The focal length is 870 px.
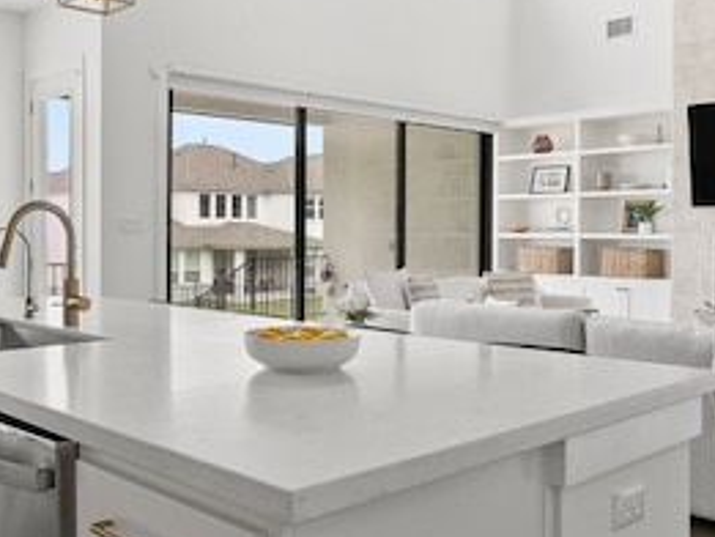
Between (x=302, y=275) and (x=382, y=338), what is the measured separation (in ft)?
16.9

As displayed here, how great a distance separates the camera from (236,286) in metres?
7.01

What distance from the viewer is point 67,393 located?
150 centimetres

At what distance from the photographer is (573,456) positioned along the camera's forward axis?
1444mm

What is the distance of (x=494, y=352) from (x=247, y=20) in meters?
5.18

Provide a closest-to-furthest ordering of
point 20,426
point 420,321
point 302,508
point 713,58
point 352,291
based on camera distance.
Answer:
point 302,508 → point 20,426 → point 420,321 → point 352,291 → point 713,58

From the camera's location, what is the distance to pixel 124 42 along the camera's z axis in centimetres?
583

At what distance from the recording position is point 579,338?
12.1 feet

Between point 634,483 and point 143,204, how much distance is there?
4955 millimetres

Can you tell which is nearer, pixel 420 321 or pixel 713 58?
pixel 420 321

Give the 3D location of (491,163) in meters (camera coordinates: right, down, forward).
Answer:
(1.41, -1.15, 9.42)

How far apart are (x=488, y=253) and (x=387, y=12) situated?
2900 mm

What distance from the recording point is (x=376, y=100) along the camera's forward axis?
25.4ft

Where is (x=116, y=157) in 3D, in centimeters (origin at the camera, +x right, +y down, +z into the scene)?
(-169, -78, 587)

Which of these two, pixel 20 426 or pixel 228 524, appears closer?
pixel 228 524

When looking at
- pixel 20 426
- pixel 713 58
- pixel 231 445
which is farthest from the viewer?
pixel 713 58

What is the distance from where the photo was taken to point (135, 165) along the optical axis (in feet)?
19.6

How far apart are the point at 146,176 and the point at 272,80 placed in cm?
142

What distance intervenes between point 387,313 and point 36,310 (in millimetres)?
3513

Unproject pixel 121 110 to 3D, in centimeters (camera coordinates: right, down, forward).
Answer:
(-165, -111, 587)

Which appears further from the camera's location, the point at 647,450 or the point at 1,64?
the point at 1,64

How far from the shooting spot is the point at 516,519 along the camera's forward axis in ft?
4.55

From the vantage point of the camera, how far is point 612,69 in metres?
8.78
